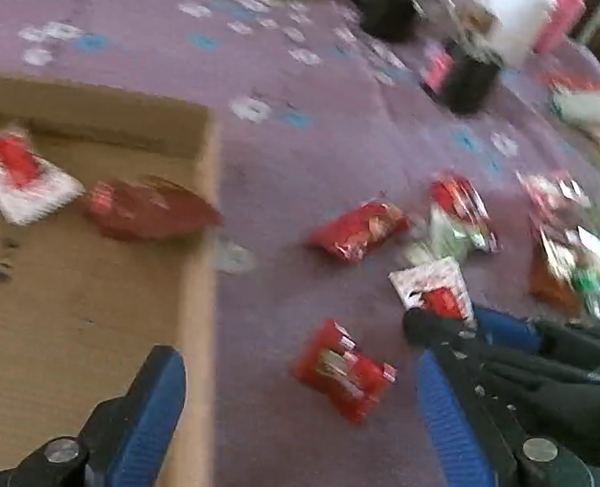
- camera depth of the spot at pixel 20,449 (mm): 155
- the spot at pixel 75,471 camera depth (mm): 71
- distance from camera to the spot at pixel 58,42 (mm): 303
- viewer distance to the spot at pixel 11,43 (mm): 288
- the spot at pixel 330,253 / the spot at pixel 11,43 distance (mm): 274
